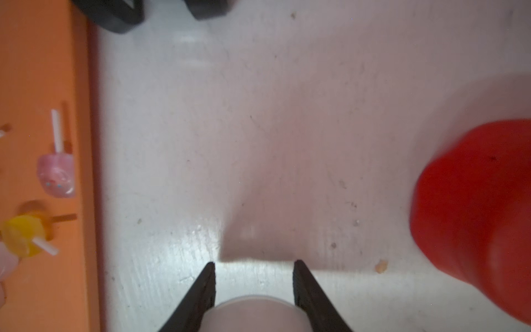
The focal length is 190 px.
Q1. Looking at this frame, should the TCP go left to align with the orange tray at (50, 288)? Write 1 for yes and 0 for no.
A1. 1

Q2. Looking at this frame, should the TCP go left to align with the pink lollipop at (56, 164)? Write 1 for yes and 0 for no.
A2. 1

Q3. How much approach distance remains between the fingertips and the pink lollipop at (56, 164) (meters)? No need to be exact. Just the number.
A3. 0.02

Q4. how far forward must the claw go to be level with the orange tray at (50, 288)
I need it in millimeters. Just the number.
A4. 6

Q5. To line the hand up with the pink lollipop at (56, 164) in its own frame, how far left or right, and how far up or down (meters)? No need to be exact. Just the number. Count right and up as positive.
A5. [-0.10, 0.05]

